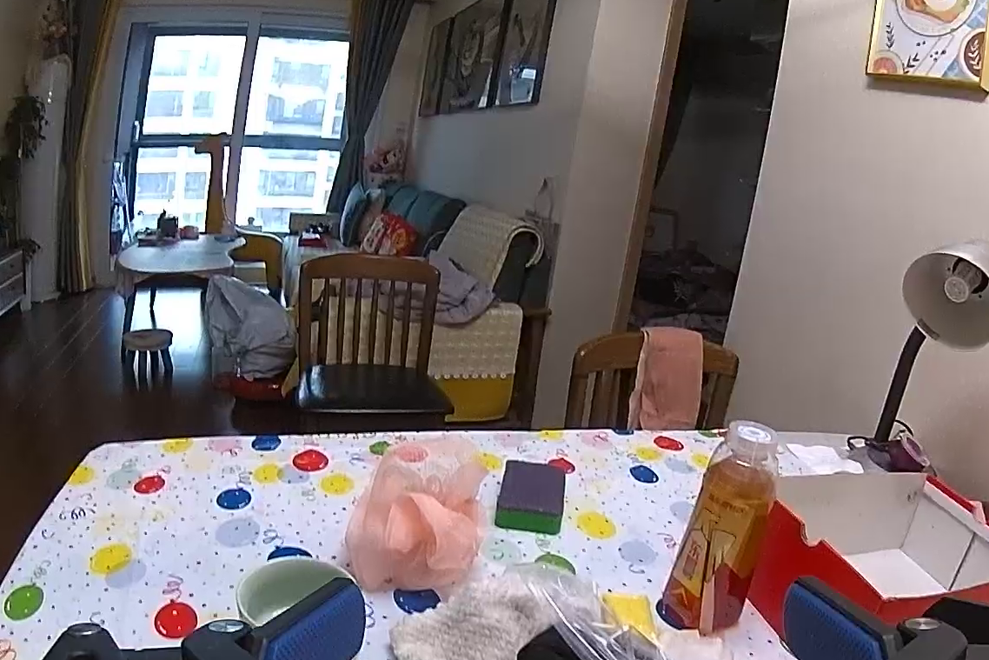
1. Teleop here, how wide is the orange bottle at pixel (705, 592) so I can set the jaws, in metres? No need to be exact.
About 0.06 metres.
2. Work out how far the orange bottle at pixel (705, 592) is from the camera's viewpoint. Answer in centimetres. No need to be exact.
About 54 centimetres.
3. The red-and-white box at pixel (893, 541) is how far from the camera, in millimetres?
About 736 millimetres.
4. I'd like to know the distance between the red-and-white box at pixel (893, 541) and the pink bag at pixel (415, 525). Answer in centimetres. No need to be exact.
About 57 centimetres.
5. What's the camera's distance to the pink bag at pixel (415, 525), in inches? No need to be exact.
About 21 inches.
